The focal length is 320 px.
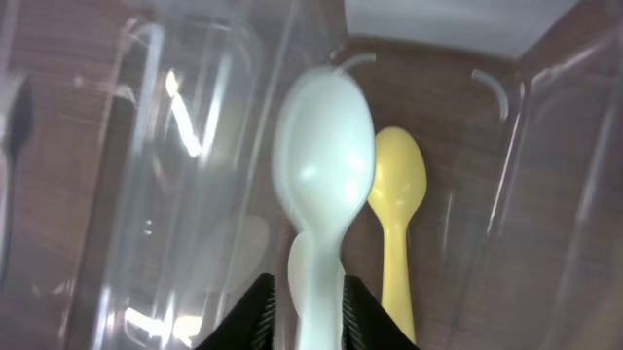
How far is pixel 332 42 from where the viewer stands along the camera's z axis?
0.19m

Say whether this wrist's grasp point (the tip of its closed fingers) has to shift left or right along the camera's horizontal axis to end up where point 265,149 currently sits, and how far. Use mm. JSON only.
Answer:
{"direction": "left", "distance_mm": 28}

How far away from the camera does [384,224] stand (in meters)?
0.17

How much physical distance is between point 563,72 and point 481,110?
0.147ft

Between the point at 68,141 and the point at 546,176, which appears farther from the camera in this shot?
the point at 68,141

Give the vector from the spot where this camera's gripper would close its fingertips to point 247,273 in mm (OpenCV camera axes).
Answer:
(-39, 30, 111)

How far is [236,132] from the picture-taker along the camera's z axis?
0.21 m

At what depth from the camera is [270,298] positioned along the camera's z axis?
79 mm

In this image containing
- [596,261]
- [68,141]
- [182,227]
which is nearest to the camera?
[596,261]

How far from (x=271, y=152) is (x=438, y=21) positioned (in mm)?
117

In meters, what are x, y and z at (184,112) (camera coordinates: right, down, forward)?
(-0.085, -0.042, 0.217)

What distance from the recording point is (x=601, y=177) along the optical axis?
163 millimetres

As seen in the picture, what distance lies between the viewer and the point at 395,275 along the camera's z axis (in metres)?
0.17

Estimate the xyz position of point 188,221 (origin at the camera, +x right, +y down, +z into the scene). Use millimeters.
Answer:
(-82, 32, 215)

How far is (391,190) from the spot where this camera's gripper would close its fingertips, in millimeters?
89

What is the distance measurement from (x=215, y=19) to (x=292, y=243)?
0.16 meters

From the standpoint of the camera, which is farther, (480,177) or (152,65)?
(152,65)

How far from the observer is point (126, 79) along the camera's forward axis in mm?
228

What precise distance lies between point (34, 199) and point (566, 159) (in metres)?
0.36

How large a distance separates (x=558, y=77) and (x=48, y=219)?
35.6 cm

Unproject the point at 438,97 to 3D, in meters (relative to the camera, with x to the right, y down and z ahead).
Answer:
(0.074, -0.044, 0.180)

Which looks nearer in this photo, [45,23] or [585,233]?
[585,233]

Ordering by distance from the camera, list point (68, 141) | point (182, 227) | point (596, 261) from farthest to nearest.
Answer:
point (68, 141)
point (182, 227)
point (596, 261)

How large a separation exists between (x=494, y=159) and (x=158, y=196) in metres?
0.21

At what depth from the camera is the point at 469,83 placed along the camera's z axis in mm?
176

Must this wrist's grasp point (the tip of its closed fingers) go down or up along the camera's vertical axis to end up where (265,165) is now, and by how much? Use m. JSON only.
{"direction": "up", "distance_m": 0.040}

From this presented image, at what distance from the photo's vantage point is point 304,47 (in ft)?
0.65
